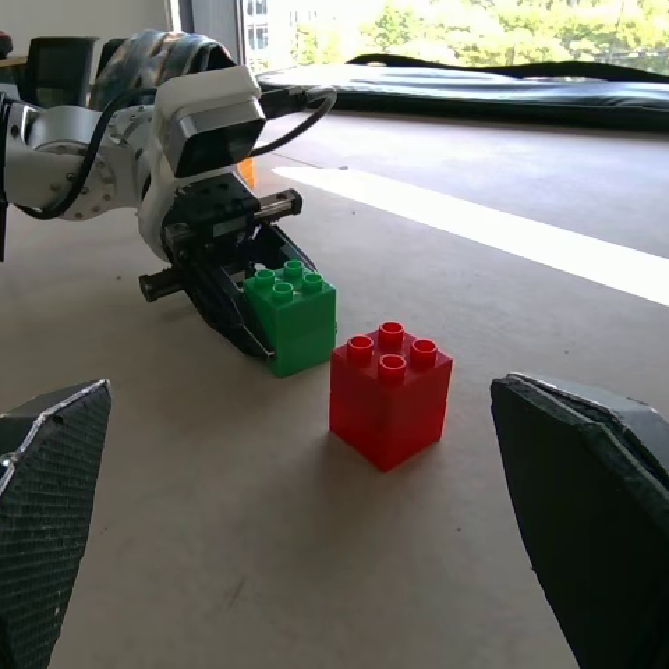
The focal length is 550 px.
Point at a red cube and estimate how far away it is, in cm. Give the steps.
Location: (388, 390)
Edges: (331, 388), (446, 404)
Span in pixels = sqrt((446 - 331)^2 + (404 - 388)^2) = 116 px
True span: about 4.3 cm
Depth = focal length * true span / span in pixels = 550 * 4.3 / 116 = 20.4 cm
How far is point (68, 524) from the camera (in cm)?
8.0
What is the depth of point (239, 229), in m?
0.293
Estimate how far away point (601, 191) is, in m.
0.413
